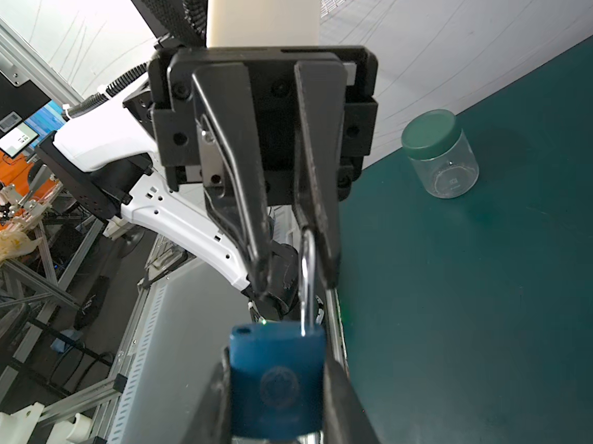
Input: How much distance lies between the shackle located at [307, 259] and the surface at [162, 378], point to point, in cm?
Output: 70.5 cm.
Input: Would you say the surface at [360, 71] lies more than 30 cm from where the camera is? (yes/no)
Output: No.
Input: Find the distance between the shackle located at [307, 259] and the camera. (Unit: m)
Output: 0.110 m.
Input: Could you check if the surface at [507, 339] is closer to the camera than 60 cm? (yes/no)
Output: Yes.
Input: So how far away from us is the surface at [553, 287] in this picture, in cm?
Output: 41.7 cm.
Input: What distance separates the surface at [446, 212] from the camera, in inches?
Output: 22.0 in.
